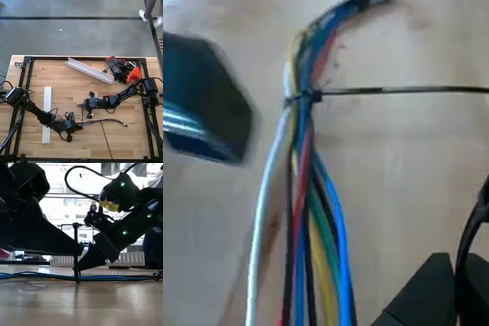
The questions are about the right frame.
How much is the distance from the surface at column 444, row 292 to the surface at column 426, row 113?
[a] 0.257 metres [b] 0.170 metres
[b] 0.170 metres
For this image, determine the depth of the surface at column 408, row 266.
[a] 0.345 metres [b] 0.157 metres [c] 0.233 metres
[b] 0.157 metres
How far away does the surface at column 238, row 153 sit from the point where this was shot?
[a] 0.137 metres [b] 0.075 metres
[a] 0.137 metres
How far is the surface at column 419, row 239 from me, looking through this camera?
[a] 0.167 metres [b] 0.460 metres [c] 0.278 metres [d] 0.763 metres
[a] 0.167 metres
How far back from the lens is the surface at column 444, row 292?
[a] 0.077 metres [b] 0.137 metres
[a] 0.077 metres
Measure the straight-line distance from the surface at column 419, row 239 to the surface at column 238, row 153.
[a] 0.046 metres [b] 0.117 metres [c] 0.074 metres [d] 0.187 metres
[c] 0.074 metres
